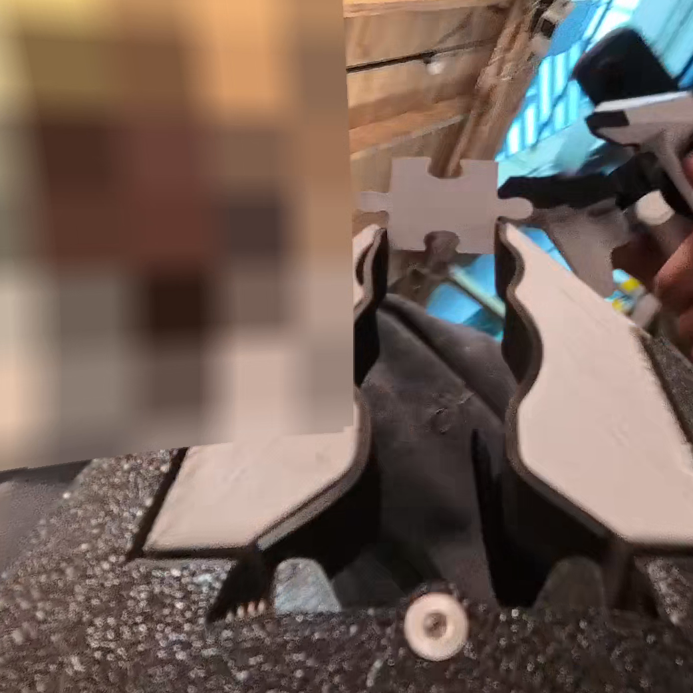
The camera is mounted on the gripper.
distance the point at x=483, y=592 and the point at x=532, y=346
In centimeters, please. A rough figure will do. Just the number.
32

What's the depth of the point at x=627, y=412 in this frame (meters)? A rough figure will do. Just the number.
0.07

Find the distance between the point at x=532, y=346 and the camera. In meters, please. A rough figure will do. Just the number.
0.09

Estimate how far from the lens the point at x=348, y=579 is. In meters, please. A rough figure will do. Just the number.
0.36

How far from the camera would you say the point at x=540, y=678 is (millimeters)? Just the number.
49

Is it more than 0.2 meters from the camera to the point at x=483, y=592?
Yes.

